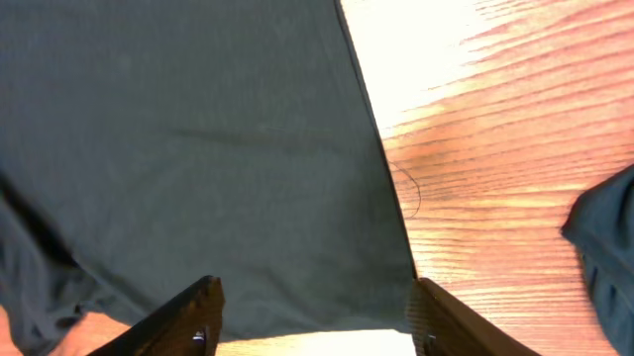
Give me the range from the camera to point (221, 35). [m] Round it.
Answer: The range from the camera to point (221, 35) is 0.28 m.
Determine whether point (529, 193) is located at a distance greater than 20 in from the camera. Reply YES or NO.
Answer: NO
